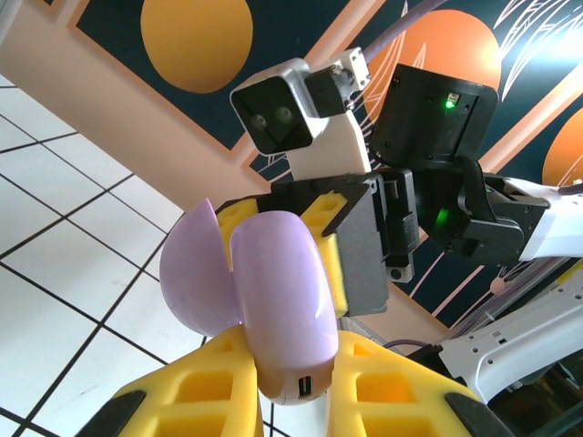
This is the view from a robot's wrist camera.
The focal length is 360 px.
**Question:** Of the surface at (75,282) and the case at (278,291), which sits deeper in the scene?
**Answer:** the surface at (75,282)

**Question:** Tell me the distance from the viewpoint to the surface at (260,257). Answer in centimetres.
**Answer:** 7.7 centimetres

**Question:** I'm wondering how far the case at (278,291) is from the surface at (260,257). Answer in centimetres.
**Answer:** 0.8 centimetres

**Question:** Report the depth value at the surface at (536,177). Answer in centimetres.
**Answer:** 65.4 centimetres

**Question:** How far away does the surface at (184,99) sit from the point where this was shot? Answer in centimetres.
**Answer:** 60.6 centimetres

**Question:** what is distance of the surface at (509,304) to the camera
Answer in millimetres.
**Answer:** 700 millimetres

